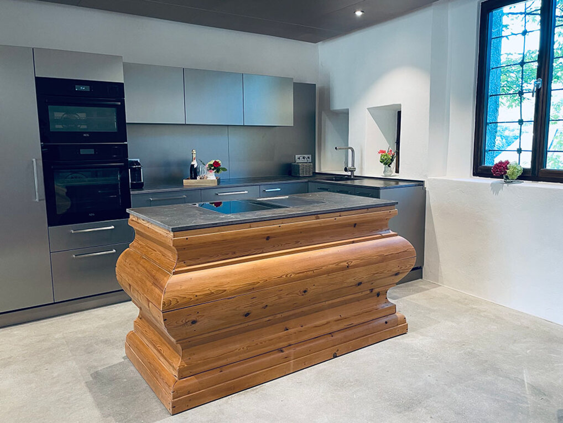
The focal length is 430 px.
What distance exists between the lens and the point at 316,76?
5.32 meters

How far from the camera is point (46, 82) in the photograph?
10.4ft

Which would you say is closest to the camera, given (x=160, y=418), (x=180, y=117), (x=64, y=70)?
(x=160, y=418)

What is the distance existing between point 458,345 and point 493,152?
5.97 feet

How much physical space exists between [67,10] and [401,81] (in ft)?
10.2

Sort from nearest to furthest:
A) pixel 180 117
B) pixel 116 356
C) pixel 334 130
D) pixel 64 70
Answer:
pixel 116 356 → pixel 64 70 → pixel 180 117 → pixel 334 130

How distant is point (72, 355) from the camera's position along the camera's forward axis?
2.76 m

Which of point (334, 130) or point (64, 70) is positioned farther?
point (334, 130)

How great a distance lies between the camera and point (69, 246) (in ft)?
11.0

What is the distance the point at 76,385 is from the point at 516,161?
3569 millimetres

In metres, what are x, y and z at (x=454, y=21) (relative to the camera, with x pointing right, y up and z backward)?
(1.56, 1.71, -3.91)

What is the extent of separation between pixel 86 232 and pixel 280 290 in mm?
1890

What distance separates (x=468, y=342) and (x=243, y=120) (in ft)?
9.47

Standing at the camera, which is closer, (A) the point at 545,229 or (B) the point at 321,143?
(A) the point at 545,229

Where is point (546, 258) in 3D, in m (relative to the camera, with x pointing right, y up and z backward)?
(1.93, -0.35, -3.16)

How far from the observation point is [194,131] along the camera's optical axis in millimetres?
4430

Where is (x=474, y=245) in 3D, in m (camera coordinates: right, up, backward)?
(1.64, -0.29, -3.68)

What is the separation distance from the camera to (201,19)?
4184mm

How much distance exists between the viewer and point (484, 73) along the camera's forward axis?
3.72 m

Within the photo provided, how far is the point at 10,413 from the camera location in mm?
2150

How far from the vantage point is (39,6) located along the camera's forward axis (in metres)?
3.67

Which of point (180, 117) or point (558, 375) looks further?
point (180, 117)

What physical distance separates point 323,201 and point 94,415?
69.0 inches
